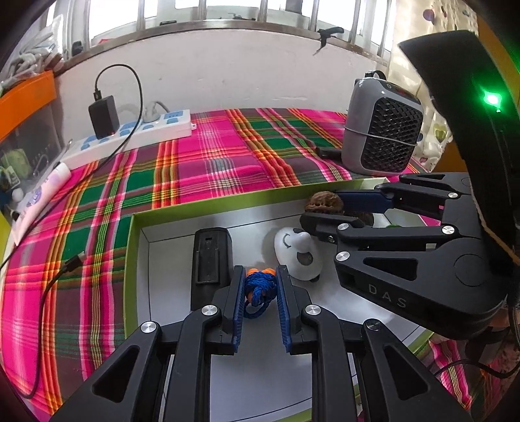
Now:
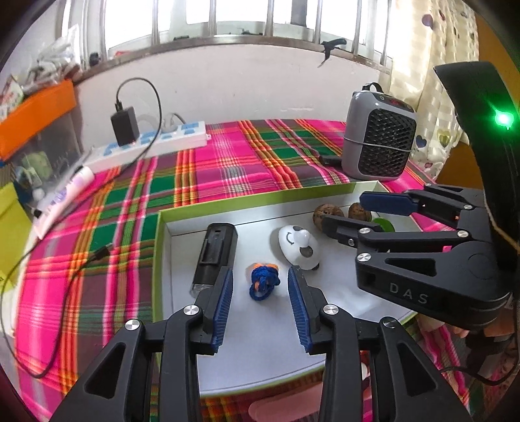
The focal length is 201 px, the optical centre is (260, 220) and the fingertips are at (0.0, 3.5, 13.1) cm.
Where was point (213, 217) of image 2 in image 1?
[197, 220]
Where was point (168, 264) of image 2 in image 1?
[145, 276]
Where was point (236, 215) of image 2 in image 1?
[224, 216]
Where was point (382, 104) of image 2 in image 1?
[388, 93]
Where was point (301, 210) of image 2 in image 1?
[300, 211]
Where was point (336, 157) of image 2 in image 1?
[334, 149]
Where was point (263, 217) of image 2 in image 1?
[257, 219]
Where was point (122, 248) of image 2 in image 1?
[95, 258]
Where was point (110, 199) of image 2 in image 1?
[85, 198]
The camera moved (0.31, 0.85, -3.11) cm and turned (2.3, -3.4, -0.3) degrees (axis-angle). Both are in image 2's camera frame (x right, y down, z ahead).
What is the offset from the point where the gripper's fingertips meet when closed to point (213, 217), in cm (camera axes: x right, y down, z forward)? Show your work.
Match in image 1: (197, 220)
Lens distortion: small
Corrected for the turn = (197, 220) rotated by (-2.3, 3.4, 0.3) degrees = (210, 228)
Shift in y = 228 − 217 = 11 px
Pixels from centre = 228 − 220 = 8 px
Depth = (focal length × move down − pixels from centre × move ahead) ÷ shift = (201 × 0.85 − 8 × (-3.11)) ÷ 11 = (170.85 − (-24.88)) ÷ 11 = 195.73 ÷ 11 = 17.8 cm
Right of the camera = (x − centre x) × depth ÷ focal length = (213 − 260) × 17.8 ÷ 201 = -4.2 cm
Down from the camera = (y − centre y) × depth ÷ focal length = (217 − 220) × 17.8 ÷ 201 = -0.3 cm
From the fingertips = (right, down, depth) − fingertips = (-4.2, -0.3, 17.8) − (0.0, 3.5, 13.1) = (-4.2, -3.8, 4.7) cm
Between the fingers? no
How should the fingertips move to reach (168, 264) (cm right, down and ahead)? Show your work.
Match in image 1: (145, 276)
Lens distortion: too large to triangulate
Depth by eye ≈ 15.3 cm
Right of the camera ≈ -7.7 cm
Down from the camera ≈ 3.6 cm
From the fingertips = (right, down, depth) − fingertips = (-7.7, 3.6, 15.3) − (0.0, 3.5, 13.1) = (-7.7, 0.1, 2.2) cm
Between the fingers? no
